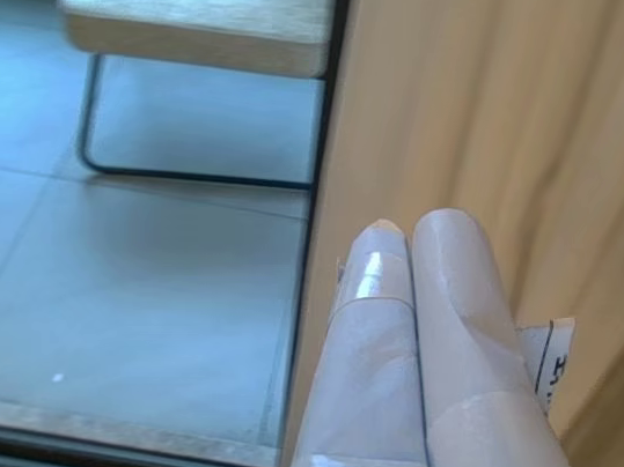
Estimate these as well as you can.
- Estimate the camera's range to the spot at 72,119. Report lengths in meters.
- Depth: 1.951m.
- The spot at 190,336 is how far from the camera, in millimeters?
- Estimated at 1540mm.
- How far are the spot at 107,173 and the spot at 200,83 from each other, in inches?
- 16.1in
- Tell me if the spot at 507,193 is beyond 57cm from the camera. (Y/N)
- N
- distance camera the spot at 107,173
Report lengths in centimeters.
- 183.2cm, roughly.
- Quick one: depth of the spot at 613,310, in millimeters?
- 371mm, roughly.
